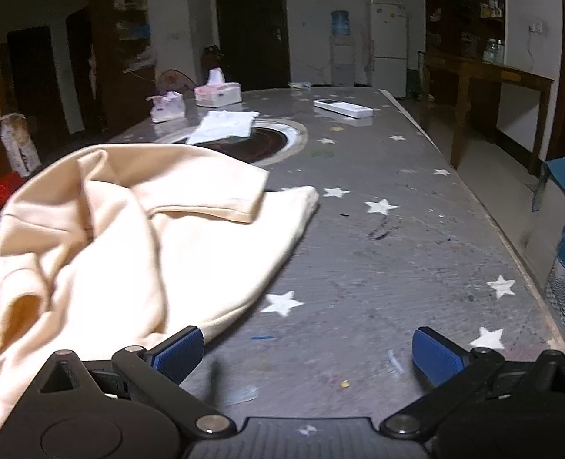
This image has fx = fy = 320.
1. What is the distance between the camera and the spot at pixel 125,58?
315.2 centimeters
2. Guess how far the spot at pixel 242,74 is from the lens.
445.9 centimeters
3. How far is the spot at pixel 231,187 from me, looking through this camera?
29.0 centimeters
